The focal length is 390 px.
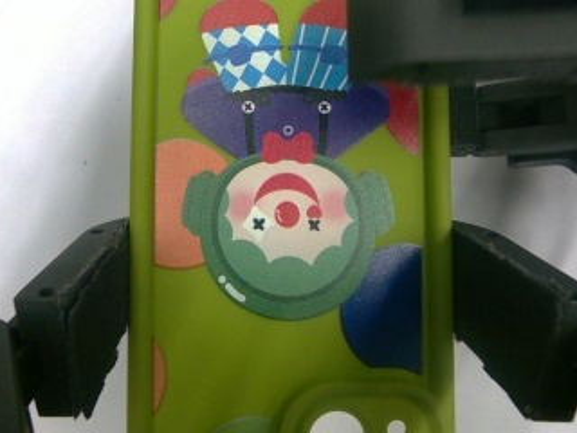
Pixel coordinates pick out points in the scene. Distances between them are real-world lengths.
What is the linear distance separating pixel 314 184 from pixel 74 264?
0.050 m

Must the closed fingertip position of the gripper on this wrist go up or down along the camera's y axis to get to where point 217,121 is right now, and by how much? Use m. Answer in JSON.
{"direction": "up", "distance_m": 0.028}

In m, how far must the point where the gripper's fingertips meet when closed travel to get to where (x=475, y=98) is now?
0.070

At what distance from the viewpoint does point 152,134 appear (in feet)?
0.269

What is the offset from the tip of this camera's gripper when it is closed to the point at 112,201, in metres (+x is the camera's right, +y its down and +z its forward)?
(-0.073, -0.014, 0.044)

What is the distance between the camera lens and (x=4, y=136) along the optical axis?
15.5 cm

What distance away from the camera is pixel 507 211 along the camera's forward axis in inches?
7.12

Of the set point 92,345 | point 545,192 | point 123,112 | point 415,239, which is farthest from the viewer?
point 545,192

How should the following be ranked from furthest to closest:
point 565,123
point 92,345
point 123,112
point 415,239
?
point 123,112
point 565,123
point 415,239
point 92,345

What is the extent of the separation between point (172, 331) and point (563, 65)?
8.8 cm

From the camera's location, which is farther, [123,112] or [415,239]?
[123,112]

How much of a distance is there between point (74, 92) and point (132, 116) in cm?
10.3

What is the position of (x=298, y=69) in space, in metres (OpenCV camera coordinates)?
(0.002, -0.033, 0.087)

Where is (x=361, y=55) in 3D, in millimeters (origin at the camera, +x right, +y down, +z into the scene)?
(14, -31, 75)

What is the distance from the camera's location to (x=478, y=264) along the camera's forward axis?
8.2 cm

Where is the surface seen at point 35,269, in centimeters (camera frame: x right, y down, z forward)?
(-10.4, 2.2, 15.1)

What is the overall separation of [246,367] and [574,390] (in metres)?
0.058

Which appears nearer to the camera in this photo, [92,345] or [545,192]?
[92,345]

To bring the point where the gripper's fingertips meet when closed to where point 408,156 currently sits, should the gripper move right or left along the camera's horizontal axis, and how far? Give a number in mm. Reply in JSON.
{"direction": "right", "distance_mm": 27}

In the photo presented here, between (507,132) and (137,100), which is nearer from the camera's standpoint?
(137,100)

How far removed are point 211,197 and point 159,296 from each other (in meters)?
0.024

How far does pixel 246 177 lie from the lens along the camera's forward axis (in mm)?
84

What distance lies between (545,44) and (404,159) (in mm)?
31

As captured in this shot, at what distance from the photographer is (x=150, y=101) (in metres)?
0.082

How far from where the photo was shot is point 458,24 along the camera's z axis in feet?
0.223

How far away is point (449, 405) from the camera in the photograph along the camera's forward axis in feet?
0.287

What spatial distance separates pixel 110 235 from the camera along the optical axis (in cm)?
7.8
